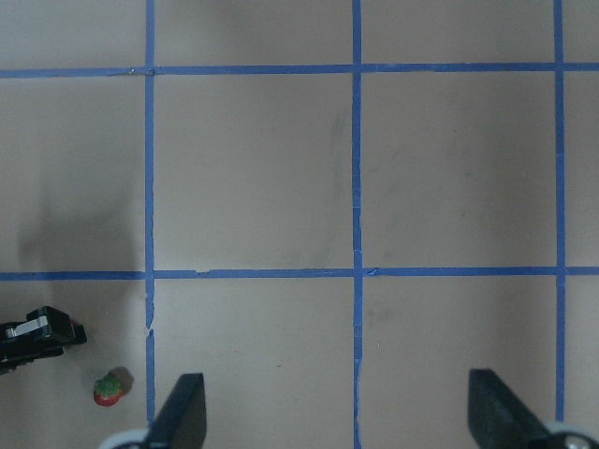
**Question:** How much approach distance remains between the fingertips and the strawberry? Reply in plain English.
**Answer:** 30.5 centimeters.

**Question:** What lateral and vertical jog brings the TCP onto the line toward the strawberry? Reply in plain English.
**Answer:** Shift 23.1 centimeters to the left and 15.6 centimeters down.

